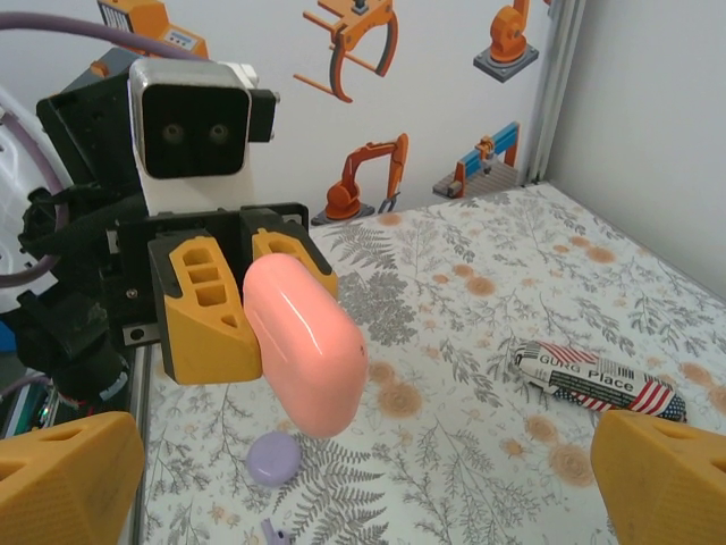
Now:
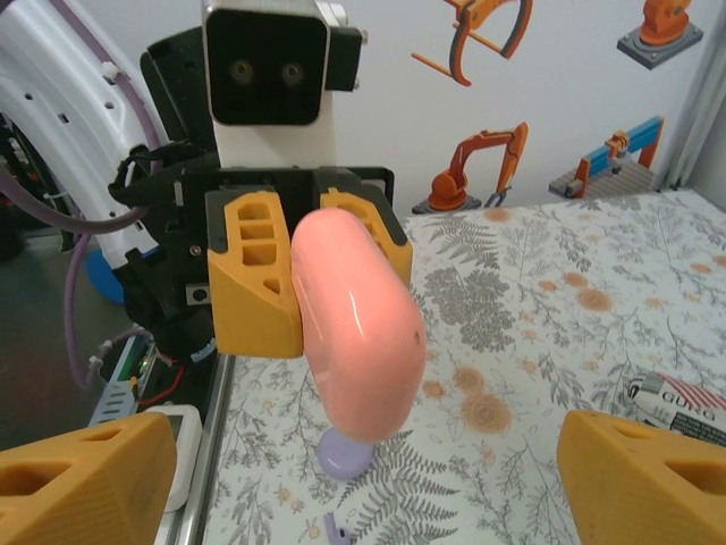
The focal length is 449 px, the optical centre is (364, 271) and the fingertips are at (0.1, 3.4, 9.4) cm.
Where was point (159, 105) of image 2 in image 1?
[61, 149]
